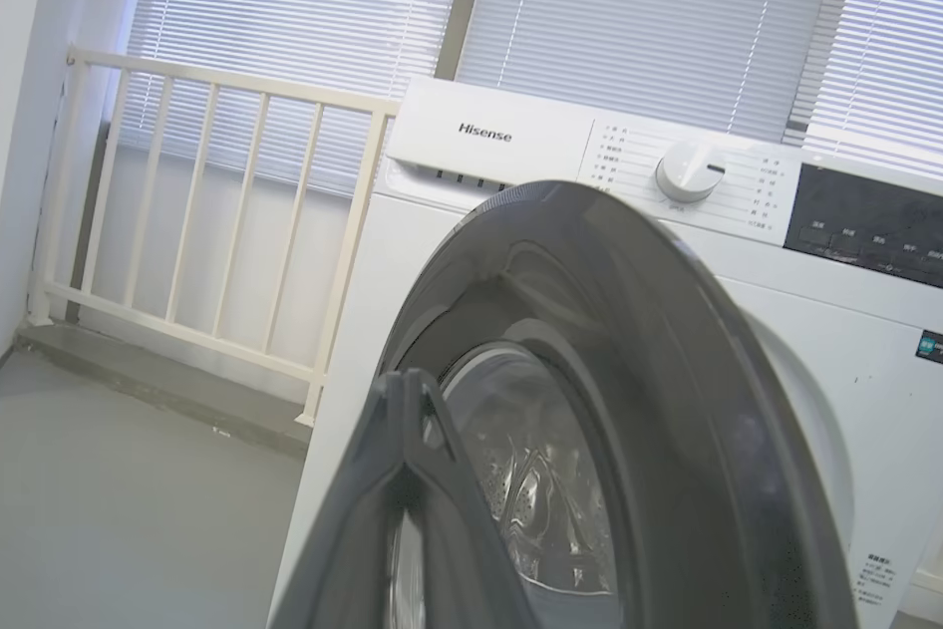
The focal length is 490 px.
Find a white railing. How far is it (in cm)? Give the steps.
Pixel: (327, 98)
Edges: (165, 335), (235, 73)
Apparent size = sqrt((235 - 165)^2 + (335 - 73)^2) = 271 px
Physical size ≈ 81.5 cm
Distance from the camera = focal length * physical size / apparent size = 490 * 81.5 / 271 = 147.4 cm
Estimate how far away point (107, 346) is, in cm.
162.0
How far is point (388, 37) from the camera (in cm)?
139.6
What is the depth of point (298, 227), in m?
1.430
